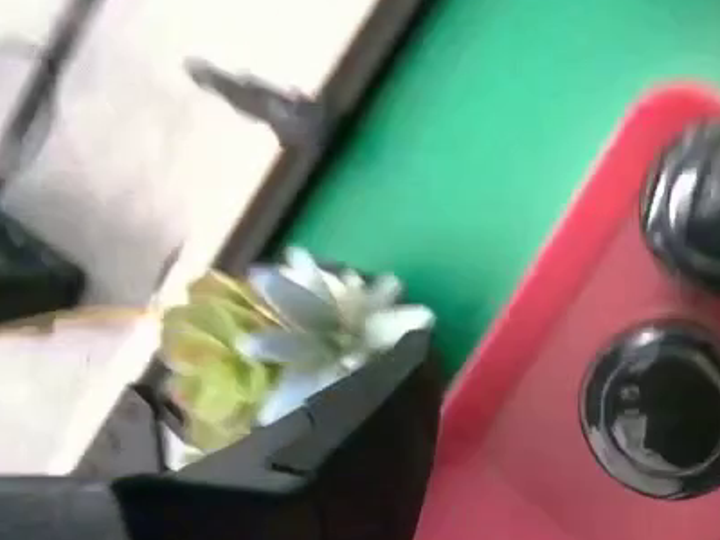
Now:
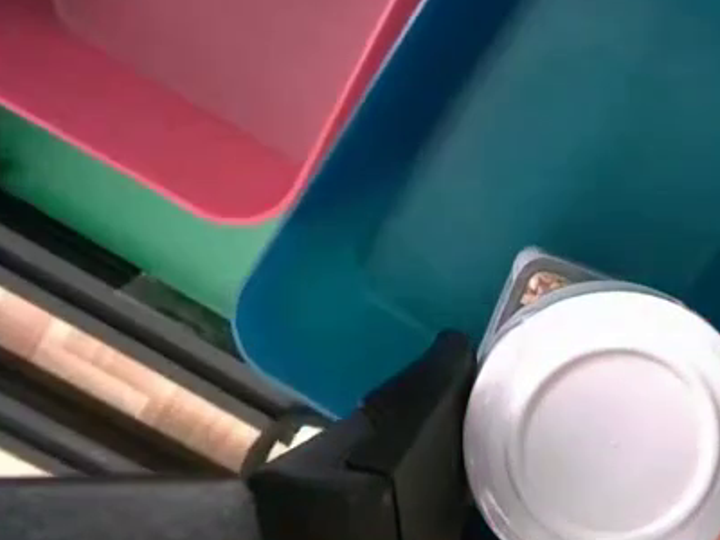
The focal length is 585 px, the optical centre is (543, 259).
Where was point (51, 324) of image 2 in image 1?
out of view
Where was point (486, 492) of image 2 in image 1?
moved
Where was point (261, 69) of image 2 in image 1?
[613, 515]
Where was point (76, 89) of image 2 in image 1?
out of view
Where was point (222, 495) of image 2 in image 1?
on the gripper
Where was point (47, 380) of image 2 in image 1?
out of view
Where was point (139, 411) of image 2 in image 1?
out of view
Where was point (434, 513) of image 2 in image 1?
on the gripper
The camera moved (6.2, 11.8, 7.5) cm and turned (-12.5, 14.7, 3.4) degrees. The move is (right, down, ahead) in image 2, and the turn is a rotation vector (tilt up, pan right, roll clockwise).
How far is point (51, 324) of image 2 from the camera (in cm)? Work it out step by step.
Match in image 1: out of view, so can't triangulate
Estimated depth: about 20.3 cm
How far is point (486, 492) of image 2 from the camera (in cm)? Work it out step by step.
Match in image 1: it moved, so can't triangulate
Estimated depth: about 8.3 cm
